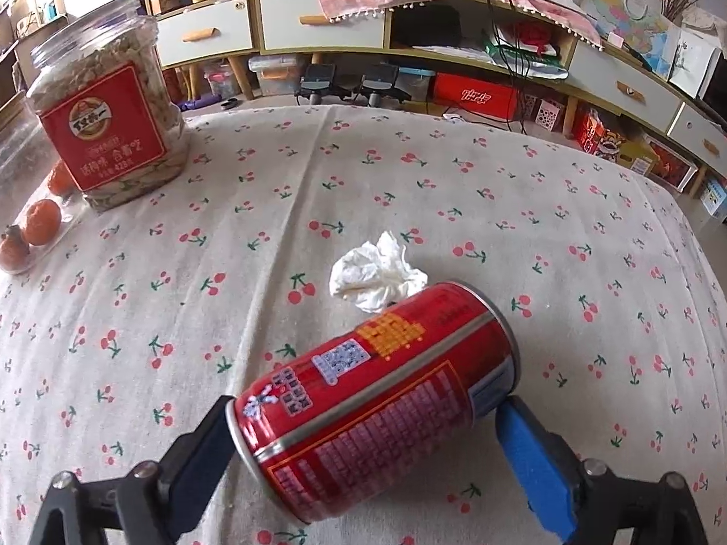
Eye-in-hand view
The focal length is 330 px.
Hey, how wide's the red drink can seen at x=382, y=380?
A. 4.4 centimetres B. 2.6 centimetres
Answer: A
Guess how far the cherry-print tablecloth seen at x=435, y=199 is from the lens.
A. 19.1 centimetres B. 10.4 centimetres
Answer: A
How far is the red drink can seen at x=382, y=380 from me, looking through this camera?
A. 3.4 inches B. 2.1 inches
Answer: A
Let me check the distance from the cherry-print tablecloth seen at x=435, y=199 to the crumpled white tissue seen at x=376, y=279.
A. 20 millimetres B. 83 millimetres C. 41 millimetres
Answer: B
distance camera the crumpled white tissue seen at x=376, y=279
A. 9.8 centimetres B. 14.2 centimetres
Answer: B
